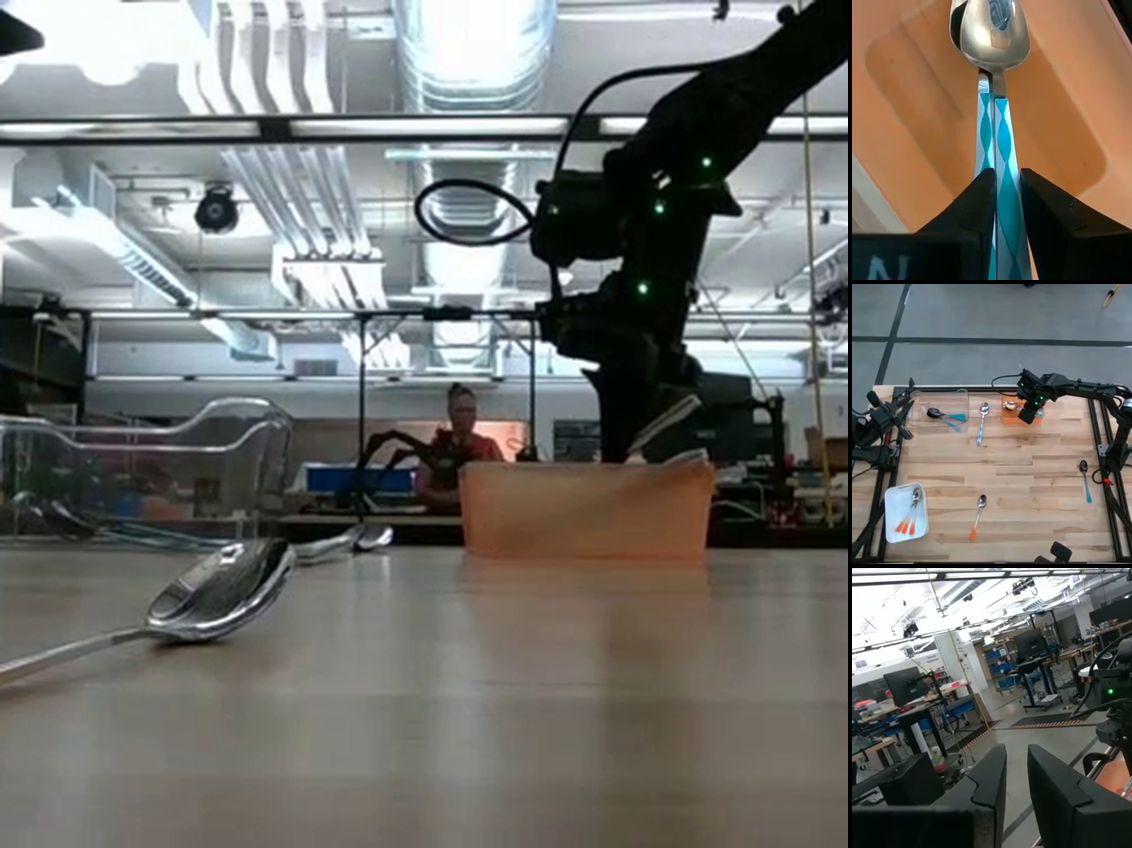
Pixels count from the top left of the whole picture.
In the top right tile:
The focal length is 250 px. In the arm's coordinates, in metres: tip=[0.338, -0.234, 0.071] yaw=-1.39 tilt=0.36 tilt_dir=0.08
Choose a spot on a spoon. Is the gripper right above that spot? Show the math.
Spoon: at (991, 47)
Spot straight below the gripper: (1013, 181)
Gap right in the picture: about -0.008 m
Gap up in the picture: about 0.066 m
Picture right, in the arm's axes = (cos(yaw), sin(yaw)) = (cos(-1.39), sin(-1.39)) = (0.180, -0.984)
Picture up, in the arm's axes = (-sin(yaw), cos(yaw)) = (0.984, 0.180)
Move = gap right * picture right + gap up * picture up = -0.008 * (0.180, -0.984) + 0.066 * (0.984, 0.180) = (0.064, 0.020) m
New position = tip + move = (0.338, -0.234) + (0.064, 0.020) = (0.402, -0.214) m
Length of the move = sqrt(0.064^2 + 0.020^2) = 0.067 m
Lined up (within 0.02 m)? 0.067 >= 0.02, so no
